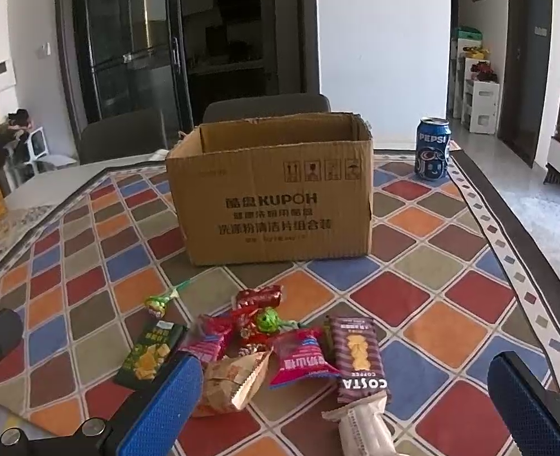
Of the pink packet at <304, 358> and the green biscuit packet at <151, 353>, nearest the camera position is the pink packet.
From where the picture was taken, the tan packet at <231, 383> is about 23.6 centimetres away.
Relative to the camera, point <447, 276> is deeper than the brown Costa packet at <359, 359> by 9.7 centimetres.
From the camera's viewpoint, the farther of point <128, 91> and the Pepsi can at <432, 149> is point <128, 91>.
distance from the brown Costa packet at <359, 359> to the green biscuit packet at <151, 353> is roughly 20.4 centimetres
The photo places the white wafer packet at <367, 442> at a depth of 19.4 centimetres.
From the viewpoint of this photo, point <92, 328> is 37.1 centimetres away.
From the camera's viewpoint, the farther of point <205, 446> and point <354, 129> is point <354, 129>.
